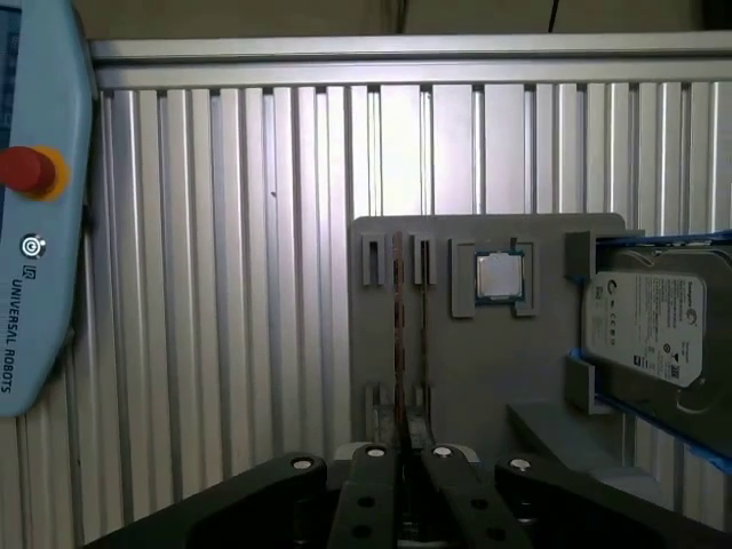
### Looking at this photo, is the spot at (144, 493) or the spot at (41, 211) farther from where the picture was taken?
the spot at (144, 493)

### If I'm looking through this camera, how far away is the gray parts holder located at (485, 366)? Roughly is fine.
34 centimeters

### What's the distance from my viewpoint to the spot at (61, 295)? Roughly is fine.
31 centimeters

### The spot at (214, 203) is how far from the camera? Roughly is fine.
34 centimeters

